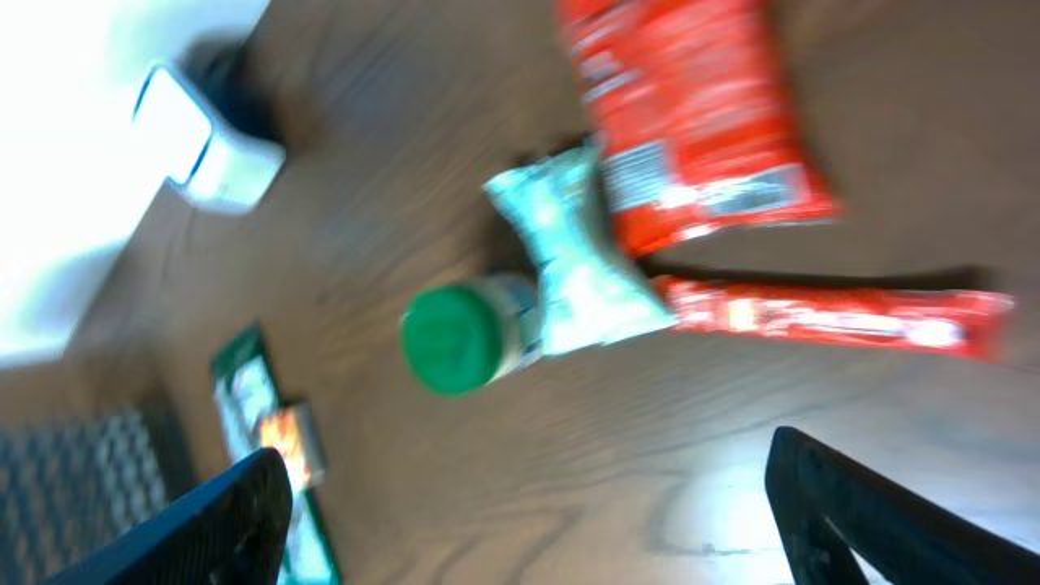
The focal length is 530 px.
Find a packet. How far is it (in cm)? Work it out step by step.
Pixel: (709, 171)
Endpoints: (602, 133), (781, 86)
Span in pixels = √((781 - 602)² + (133 - 86)²) = 185 px
Actual span ≈ 9.0 cm
Distance = focal length × actual span / span in pixels = 530 × 9.0 / 185 = 25.8 cm
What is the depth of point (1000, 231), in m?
0.23
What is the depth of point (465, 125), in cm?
39.0
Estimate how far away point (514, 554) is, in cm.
41.3
